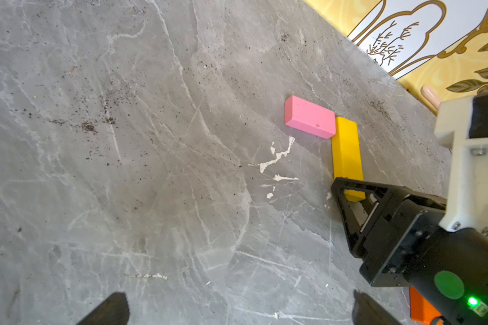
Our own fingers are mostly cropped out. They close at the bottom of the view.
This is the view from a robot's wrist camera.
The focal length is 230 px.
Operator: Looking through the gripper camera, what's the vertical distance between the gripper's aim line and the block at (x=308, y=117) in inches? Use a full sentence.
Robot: In the gripper frame, the block at (x=308, y=117)'s up/down displacement from the approach line is 1.1 inches up.
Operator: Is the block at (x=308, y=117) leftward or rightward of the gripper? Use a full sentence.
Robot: From the hand's current position, the block at (x=308, y=117) is to the right.
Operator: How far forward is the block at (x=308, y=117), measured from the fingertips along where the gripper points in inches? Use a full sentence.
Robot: In the pointing direction, the distance still to close between the jaws and the block at (x=308, y=117) is 7.4 inches.
